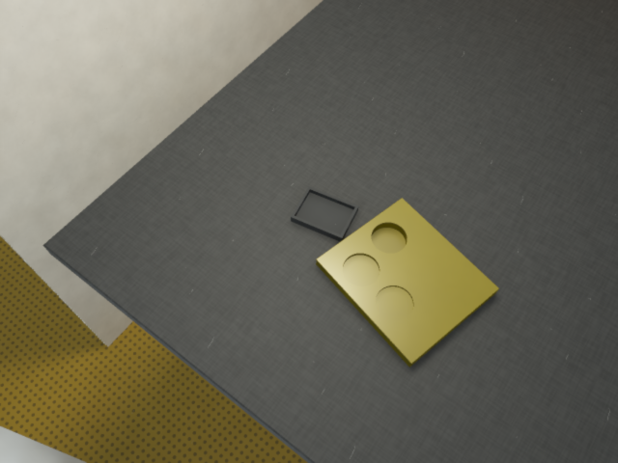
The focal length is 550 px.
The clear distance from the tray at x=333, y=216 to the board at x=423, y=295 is 0.4 cm.
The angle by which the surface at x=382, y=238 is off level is 0 deg.
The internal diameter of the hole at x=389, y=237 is 4.9 cm.
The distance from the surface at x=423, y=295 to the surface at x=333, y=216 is 17.0 cm.
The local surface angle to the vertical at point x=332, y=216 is 90 deg.
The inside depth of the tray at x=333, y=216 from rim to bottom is 0.8 cm.
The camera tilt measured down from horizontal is 60 deg.
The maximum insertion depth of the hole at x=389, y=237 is 1.4 cm.
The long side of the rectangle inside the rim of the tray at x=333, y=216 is 7.1 cm.
